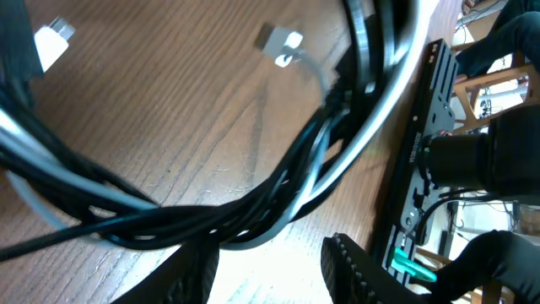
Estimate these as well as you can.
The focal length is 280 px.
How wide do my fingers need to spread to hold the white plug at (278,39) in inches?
1.3 in
